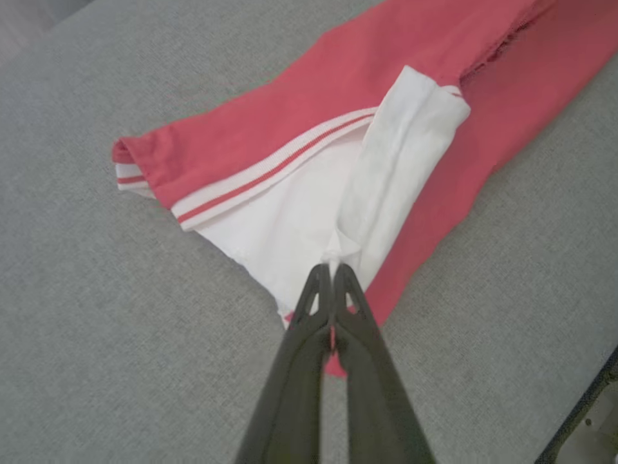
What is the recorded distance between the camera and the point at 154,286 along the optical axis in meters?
0.185

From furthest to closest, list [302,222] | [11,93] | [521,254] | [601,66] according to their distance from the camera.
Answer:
[11,93] > [601,66] > [521,254] > [302,222]

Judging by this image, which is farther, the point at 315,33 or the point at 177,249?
the point at 315,33

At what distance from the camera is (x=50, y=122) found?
0.227m

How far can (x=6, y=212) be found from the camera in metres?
0.208

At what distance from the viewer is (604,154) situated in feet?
0.671

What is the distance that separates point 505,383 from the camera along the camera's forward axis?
0.569 ft

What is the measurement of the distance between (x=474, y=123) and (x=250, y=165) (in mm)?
142

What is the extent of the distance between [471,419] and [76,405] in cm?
22.1

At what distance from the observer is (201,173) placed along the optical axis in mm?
186

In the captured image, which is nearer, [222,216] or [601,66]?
[222,216]

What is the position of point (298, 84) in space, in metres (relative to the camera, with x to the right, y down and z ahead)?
(-0.007, -0.095, 0.206)

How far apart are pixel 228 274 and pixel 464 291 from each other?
0.140 meters

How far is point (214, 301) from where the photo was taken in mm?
181

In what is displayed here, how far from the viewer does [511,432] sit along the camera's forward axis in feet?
0.556

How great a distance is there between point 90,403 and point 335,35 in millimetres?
268

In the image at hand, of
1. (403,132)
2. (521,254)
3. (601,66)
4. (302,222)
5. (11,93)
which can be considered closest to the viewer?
(403,132)

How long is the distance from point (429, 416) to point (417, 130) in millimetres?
154

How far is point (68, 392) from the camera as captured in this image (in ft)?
0.567

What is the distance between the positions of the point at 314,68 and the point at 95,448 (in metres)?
0.256

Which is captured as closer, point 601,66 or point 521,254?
point 521,254

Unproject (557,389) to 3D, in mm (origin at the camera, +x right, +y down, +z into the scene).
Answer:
(154, 98, 176)

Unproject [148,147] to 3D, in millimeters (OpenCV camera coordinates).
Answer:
(-93, -49, 190)
